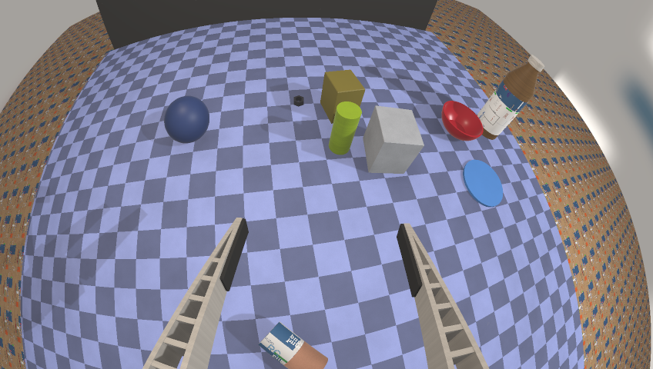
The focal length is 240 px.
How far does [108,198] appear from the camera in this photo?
250 mm

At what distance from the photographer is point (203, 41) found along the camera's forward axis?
1.476 feet

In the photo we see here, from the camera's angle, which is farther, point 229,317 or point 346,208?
point 346,208

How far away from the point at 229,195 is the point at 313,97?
211 millimetres

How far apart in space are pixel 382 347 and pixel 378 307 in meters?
0.05

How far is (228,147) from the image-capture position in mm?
316

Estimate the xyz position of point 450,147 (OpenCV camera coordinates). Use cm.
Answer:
(21.1, -6.3, 37.2)

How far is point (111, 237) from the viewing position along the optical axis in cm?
22.7

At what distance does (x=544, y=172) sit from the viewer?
1.39 metres

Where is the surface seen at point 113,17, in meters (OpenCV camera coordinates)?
(-0.609, -0.479, 0.380)

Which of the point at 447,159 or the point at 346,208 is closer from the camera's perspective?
the point at 346,208

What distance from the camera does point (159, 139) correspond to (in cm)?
30.8

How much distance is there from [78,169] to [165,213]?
23.1 cm

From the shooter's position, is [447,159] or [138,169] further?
[447,159]

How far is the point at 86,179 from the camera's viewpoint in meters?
0.26

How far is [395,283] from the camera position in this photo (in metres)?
0.26

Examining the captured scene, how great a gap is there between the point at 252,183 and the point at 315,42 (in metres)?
0.37
